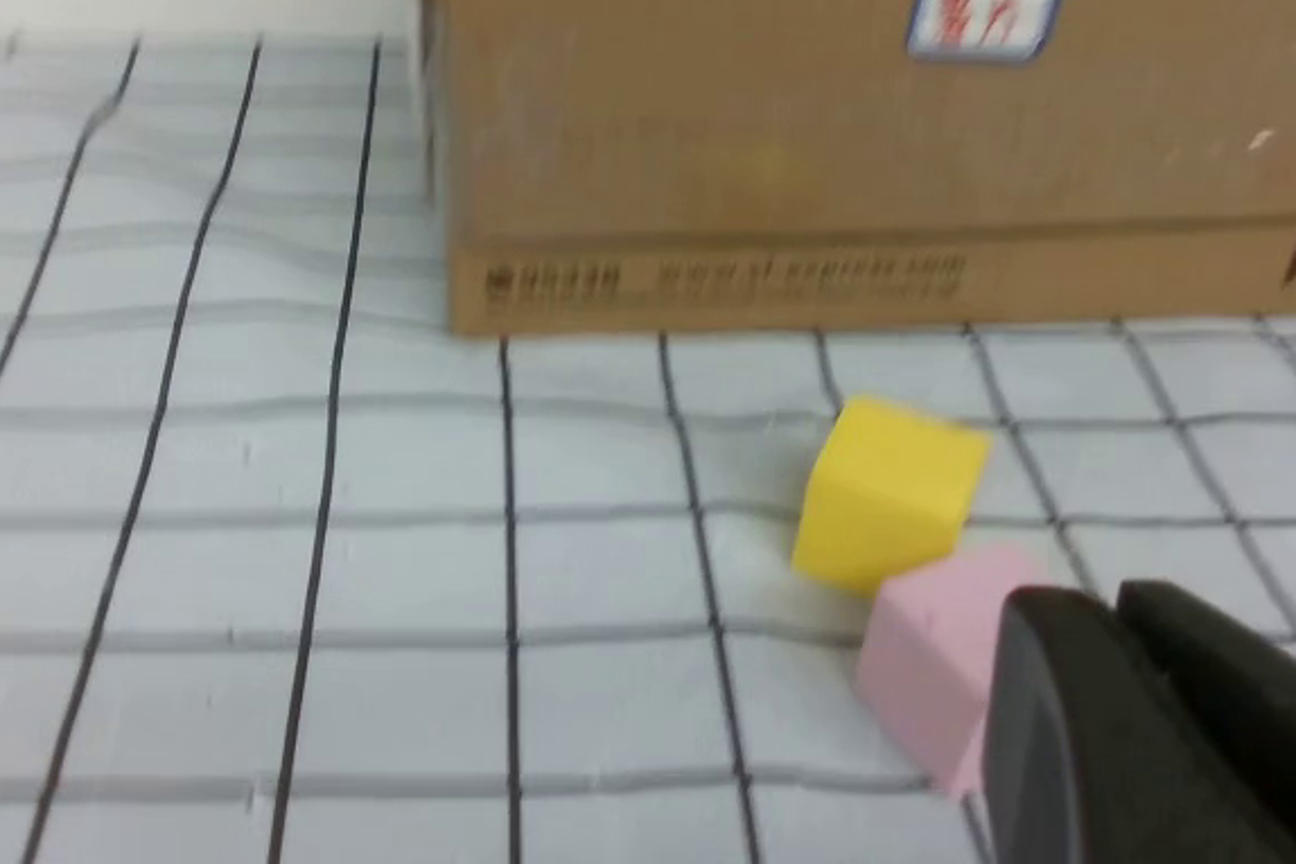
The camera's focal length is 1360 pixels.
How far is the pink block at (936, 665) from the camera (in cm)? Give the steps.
True span ≈ 4.8 cm
Edges: (905, 752), (980, 546)
Span in pixels = sqrt((980 - 905)^2 + (752 - 546)^2) = 219 px
Distance = focal length * true span / span in pixels = 1360 * 4.8 / 219 = 29.8 cm
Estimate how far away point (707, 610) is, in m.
0.329
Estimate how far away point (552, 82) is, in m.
0.354
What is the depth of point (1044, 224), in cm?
40.1
